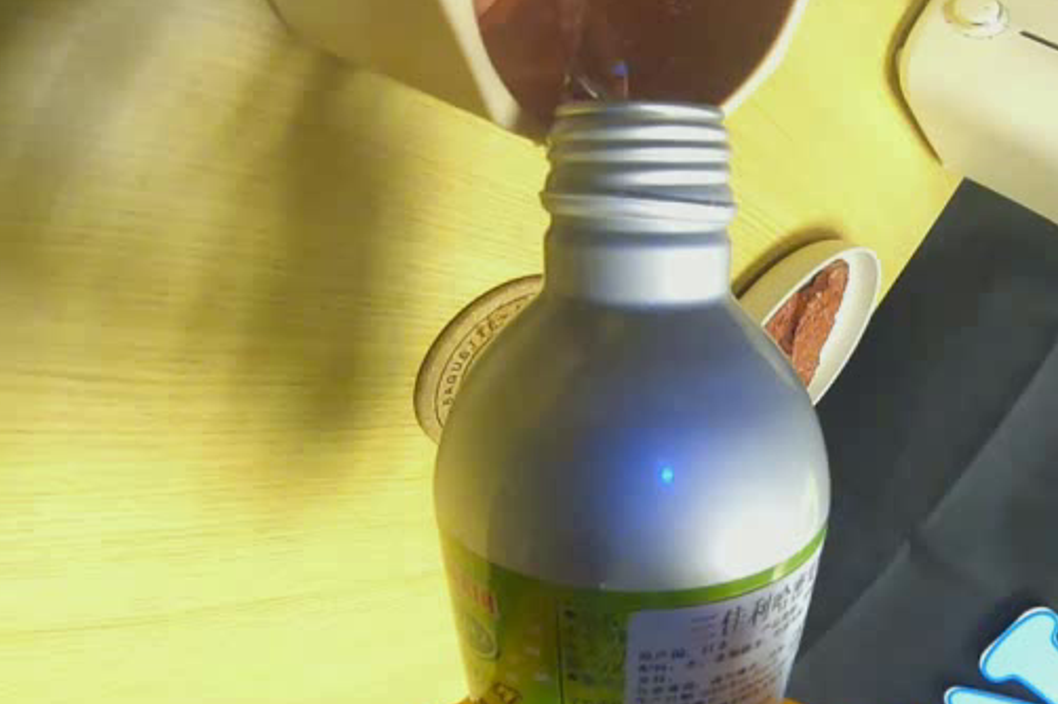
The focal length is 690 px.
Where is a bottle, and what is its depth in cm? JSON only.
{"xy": [631, 450], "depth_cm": 8.2}
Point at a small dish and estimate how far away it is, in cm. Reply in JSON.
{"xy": [818, 256], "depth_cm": 41.1}
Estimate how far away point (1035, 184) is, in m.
0.38
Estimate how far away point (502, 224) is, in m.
0.27
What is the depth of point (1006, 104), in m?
0.31
